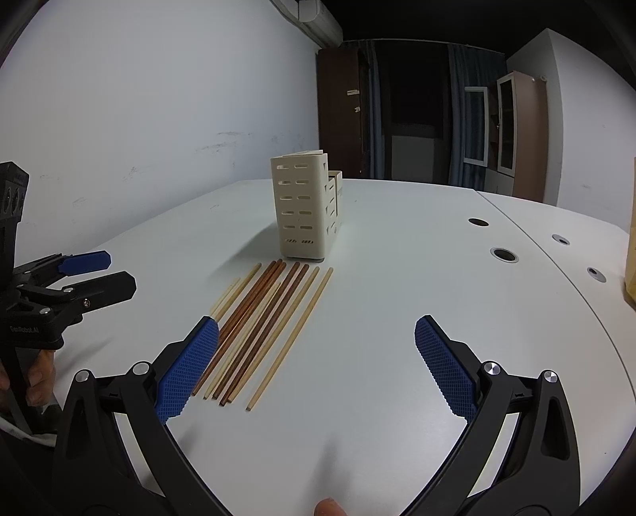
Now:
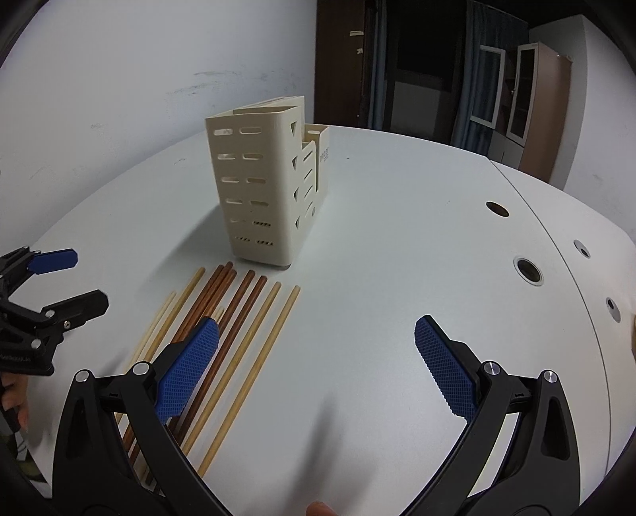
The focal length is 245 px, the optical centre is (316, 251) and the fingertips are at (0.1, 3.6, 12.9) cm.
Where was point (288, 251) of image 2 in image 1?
[323, 247]
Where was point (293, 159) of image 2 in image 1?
[324, 186]
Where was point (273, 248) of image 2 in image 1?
[313, 244]
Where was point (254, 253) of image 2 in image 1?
[299, 250]
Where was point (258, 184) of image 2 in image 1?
[305, 199]
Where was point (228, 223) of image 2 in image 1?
[281, 229]
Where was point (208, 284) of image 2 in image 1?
[265, 272]
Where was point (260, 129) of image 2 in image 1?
[307, 165]
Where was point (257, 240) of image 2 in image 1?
[302, 240]
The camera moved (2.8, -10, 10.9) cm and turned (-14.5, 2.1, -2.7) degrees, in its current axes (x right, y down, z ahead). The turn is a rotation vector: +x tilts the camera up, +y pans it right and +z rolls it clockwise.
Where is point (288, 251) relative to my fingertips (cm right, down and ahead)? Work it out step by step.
Match in image 1: (323, 247)
Lens distortion: small
With the camera's turn undone = (323, 247) rotated by (14.5, -2.1, 2.7) degrees = (316, 184)
Shift in y = 184 − 251 = -67 px
Pixels from centre = 184 − 251 = -67 px
Depth = (focal length × move down − pixels from centre × move ahead) / shift = (245 × (-10) − (-67) × 10.9) / (-67) = (-2450 − (-730.3)) / (-67) = -1719.7 / (-67) = 25.7 cm
Right of the camera = (x − centre x) × depth / focal length = (288 − 316) × 25.7 / 245 = -2.9 cm
Down from the camera = (y − centre y) × depth / focal length = (251 − 251) × 25.7 / 245 = 0.0 cm
From the fingertips = (right, down, depth) − fingertips = (-2.9, 0.0, 25.7) − (0.1, 3.6, 12.9) = (-3.0, -3.6, 12.8) cm
Between the fingers? no
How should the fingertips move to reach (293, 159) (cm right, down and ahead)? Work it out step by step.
Match in image 1: (324, 186)
Lens distortion: small
With the camera's turn undone = (324, 186) rotated by (14.5, -2.1, 2.7) degrees = (320, 114)
Shift in y = 114 − 159 = -45 px
Pixels from centre = 114 − 251 = -137 px
Depth = (focal length × move down − pixels from centre × move ahead) / shift = (245 × (-10) − (-137) × 10.9) / (-45) = (-2450 − (-1493.3)) / (-45) = -956.7 / (-45) = 21.3 cm
Right of the camera ≈ -2.2 cm
Down from the camera ≈ -8.4 cm
From the fingertips = (right, down, depth) − fingertips = (-2.2, -8.4, 21.3) − (0.1, 3.6, 12.9) = (-2.3, -12.0, 8.4) cm
Between the fingers? no
